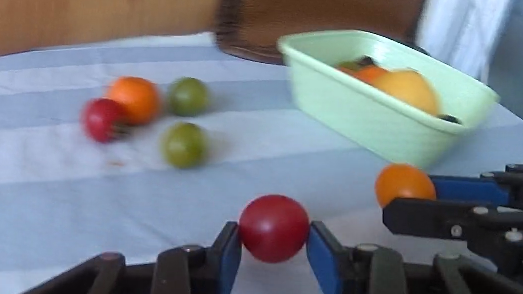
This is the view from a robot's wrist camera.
A grasp on the green fruit near x=185, y=146 requires a jaw opening of about 27 mm.
The real-world width of the red tomato near x=274, y=225 is close to 28 mm.
The green fruit near x=185, y=146 appears at a camera distance of 210 mm.
